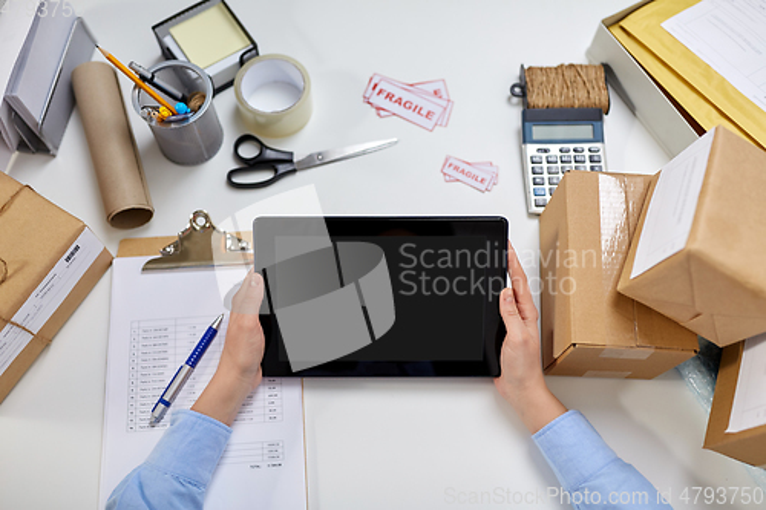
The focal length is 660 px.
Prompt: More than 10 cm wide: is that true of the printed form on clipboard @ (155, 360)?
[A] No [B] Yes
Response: B

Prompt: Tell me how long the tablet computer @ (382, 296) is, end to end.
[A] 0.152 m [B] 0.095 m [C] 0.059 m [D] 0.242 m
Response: D

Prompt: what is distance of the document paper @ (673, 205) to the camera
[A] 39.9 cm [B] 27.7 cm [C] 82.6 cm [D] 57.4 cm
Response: D

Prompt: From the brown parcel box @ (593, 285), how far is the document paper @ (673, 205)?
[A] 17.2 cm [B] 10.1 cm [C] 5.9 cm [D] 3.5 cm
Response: B

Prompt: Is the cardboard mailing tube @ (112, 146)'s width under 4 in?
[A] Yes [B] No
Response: A

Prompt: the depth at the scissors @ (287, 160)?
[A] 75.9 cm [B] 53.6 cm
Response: A

